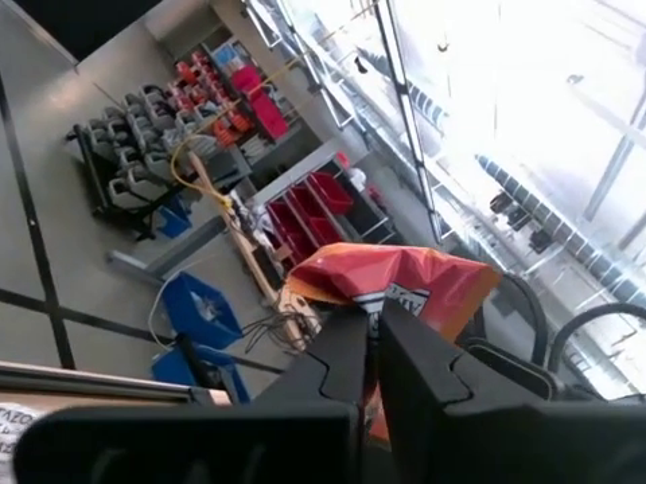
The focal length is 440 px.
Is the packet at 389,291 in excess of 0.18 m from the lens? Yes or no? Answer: no
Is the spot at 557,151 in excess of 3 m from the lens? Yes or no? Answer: yes
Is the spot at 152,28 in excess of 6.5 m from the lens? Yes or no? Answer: no
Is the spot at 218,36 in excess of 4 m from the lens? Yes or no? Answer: yes
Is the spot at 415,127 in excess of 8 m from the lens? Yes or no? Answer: no
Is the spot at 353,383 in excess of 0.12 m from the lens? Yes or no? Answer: no
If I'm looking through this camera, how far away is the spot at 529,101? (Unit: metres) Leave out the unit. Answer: 3.81
